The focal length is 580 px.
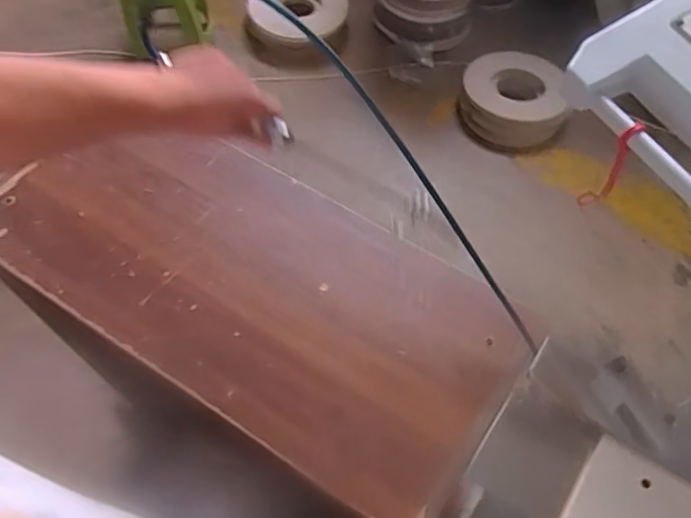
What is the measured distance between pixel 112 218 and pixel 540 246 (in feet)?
4.474

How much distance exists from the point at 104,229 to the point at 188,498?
929mm

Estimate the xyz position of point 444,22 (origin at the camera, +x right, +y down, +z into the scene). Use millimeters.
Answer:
(410, -957, 2360)

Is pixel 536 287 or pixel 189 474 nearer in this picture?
pixel 189 474

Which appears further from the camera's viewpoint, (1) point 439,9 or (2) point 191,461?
(1) point 439,9

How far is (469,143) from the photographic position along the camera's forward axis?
2.106 meters

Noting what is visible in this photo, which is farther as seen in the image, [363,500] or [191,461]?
[191,461]

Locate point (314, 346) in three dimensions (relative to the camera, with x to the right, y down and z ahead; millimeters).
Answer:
(-38, 116, 761)

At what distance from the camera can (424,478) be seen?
65.4 cm

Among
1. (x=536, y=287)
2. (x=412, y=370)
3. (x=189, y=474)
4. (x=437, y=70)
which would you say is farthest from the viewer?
(x=437, y=70)

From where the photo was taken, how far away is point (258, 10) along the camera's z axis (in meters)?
2.268

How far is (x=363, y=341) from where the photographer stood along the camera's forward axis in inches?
29.88

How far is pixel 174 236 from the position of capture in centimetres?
86.2

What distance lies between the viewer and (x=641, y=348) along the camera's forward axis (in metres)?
1.599

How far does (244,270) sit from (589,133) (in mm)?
1613

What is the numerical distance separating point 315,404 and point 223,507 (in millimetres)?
929

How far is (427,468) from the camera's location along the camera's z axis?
0.661 m

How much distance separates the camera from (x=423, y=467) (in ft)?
2.171

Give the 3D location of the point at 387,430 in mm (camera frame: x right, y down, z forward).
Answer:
(52, 209, 693)

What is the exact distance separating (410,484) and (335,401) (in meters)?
0.136

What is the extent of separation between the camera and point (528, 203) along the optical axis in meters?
1.921

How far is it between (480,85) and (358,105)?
466 millimetres

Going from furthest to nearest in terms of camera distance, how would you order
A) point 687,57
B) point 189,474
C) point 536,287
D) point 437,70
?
1. point 437,70
2. point 536,287
3. point 189,474
4. point 687,57
